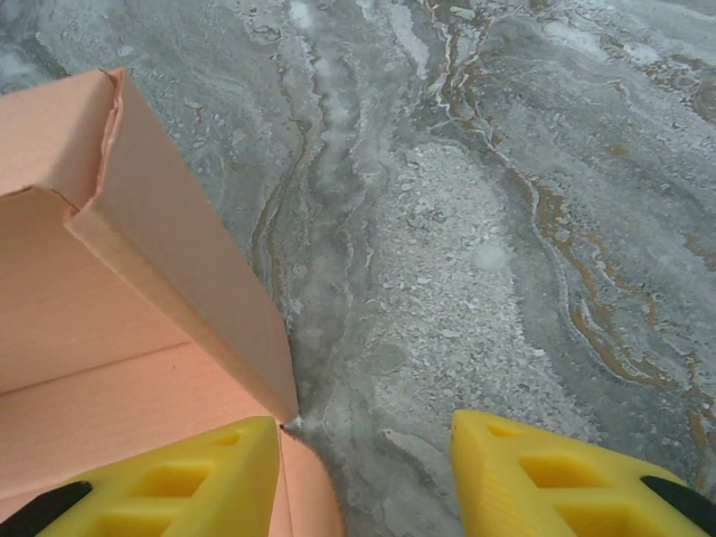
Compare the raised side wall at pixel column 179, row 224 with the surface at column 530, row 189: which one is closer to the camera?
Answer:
the raised side wall at pixel column 179, row 224
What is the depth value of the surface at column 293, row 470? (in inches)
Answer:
roughly 5.4 in
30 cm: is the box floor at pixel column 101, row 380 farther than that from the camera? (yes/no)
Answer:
no
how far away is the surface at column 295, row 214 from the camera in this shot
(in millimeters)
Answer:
roughly 189 mm
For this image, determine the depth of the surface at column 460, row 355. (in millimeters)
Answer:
roughly 148 mm
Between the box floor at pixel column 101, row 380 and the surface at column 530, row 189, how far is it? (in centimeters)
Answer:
roughly 18.2 cm
